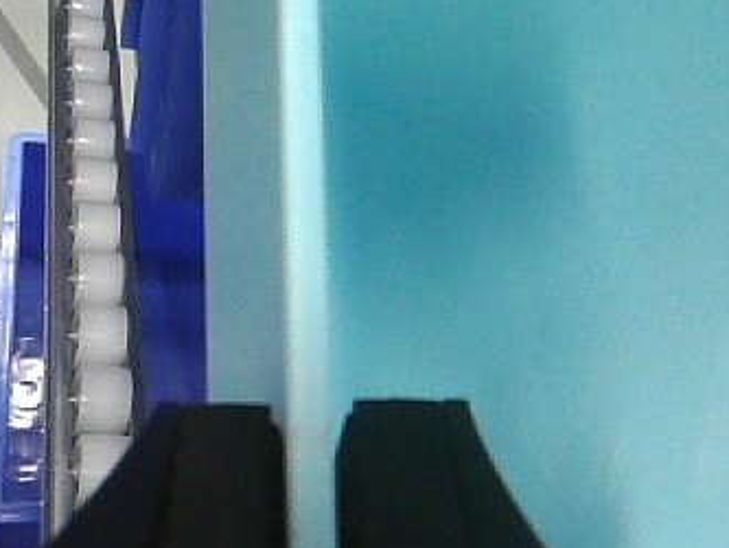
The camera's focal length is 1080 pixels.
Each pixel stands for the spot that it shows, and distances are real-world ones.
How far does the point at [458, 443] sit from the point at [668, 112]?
15.3 cm
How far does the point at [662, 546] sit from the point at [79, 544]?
15.9 cm
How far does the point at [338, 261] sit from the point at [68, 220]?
32.2 cm
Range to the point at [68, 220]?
51.5 cm
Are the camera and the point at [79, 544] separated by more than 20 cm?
no
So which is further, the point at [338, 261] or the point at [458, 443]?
the point at [338, 261]
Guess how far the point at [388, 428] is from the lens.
10.3 cm
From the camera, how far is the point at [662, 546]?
22.2 cm
